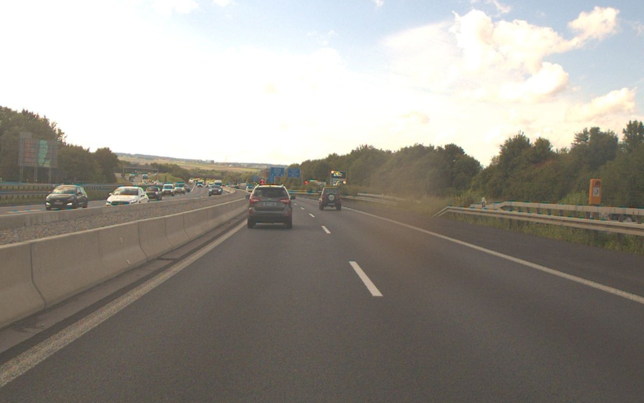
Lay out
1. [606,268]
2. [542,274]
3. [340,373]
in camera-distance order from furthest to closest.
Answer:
1. [606,268]
2. [542,274]
3. [340,373]

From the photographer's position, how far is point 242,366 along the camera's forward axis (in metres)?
7.08

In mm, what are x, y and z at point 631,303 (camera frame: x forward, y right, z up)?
(11502, 4408, -1374)

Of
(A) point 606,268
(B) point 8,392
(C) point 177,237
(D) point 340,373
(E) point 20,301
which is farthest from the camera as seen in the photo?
(C) point 177,237

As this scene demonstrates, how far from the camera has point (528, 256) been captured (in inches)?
759

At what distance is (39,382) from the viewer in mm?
6361

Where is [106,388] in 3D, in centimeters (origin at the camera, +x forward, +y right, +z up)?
(624, -168, -139)

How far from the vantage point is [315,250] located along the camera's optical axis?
2112cm

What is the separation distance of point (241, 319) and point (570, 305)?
455cm

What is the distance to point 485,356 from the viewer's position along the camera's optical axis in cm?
770

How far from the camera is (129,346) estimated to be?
7.90m

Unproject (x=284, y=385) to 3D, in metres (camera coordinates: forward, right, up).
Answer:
(6.47, -0.31, -1.41)

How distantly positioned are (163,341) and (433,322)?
3298mm

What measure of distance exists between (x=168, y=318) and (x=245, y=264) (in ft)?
23.1

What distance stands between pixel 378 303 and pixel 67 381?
5.46 metres

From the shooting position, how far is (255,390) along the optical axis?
627 cm

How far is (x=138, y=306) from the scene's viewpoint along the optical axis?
10.6m

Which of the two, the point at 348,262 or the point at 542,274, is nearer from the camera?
the point at 542,274

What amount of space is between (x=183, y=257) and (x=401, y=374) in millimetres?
11860

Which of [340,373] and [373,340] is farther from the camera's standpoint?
[373,340]

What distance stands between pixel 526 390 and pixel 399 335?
8.03 feet

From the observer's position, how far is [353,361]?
739 cm

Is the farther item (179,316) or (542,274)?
(542,274)
